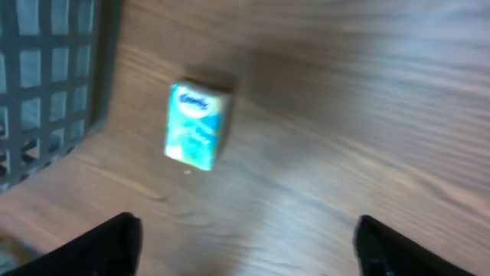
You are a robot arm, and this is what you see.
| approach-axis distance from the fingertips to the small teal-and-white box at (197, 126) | 5in |
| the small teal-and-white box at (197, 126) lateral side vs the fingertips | Left |
